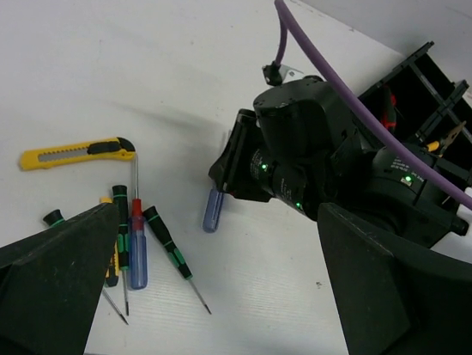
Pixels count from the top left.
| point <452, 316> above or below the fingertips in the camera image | Below. |
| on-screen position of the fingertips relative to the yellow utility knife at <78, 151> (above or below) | Below. |
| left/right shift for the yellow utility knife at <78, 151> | Left: 17.4 centimetres. |
